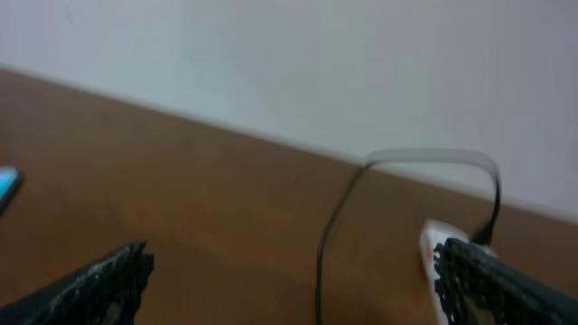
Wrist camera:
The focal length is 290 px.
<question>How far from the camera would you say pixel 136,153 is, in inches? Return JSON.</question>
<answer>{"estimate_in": 19.6}</answer>
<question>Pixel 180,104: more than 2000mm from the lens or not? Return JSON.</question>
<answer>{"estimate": false}</answer>
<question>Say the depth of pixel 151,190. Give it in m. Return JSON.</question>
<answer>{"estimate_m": 0.416}</answer>
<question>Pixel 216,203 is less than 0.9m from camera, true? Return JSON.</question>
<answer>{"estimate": true}</answer>
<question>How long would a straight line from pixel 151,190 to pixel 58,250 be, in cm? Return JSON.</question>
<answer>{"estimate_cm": 13.3}</answer>
